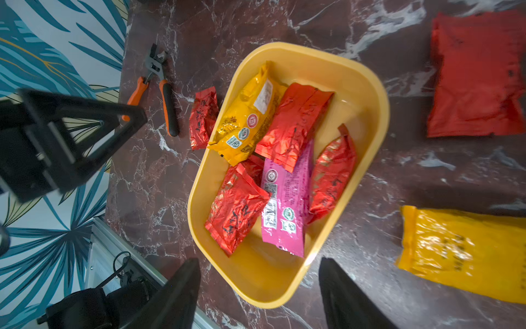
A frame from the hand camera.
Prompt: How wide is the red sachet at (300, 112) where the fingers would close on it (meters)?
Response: 0.048 meters

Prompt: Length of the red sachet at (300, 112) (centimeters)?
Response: 9.7 centimeters

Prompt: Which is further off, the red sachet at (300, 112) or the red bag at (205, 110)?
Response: the red bag

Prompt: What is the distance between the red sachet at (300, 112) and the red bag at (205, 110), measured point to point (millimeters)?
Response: 150 millimeters

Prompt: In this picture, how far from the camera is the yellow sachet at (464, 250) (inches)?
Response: 5.5 inches

